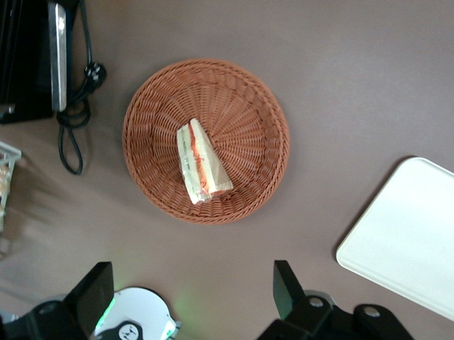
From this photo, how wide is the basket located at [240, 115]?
29.0 cm.
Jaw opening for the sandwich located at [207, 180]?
6.4 cm.
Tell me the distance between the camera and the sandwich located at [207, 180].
43.1 cm.
